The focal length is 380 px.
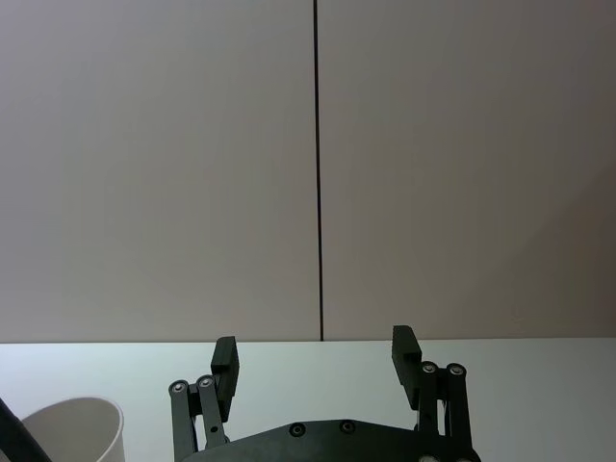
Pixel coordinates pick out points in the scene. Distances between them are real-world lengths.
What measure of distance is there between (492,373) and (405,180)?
0.268 meters

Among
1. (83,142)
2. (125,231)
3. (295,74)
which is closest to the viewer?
(295,74)

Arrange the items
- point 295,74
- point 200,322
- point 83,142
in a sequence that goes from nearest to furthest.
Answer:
1. point 295,74
2. point 83,142
3. point 200,322

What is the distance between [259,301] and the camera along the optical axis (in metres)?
0.538

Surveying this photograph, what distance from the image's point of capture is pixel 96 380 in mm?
496

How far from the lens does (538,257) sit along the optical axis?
498 millimetres

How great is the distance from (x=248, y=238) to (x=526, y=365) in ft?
1.303

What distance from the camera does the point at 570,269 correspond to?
1.646 ft

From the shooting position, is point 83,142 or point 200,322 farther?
point 200,322

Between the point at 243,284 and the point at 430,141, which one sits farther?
the point at 243,284

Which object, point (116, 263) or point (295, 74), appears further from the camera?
point (116, 263)

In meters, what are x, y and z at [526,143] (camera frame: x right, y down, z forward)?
(0.266, -0.105, 0.452)

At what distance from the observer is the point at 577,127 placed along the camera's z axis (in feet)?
1.453

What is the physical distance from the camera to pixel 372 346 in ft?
1.759

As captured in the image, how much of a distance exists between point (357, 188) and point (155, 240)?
0.919ft

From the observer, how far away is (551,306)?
521 millimetres

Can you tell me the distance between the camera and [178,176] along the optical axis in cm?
48.4

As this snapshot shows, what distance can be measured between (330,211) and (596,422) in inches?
14.71

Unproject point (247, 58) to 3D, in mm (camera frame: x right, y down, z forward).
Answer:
(-66, -200, 435)

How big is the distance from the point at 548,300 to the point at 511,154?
0.216 m

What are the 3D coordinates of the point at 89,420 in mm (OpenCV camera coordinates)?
(-175, 152, 303)

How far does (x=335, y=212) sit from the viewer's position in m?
0.490

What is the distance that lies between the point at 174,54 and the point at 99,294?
34.9 cm
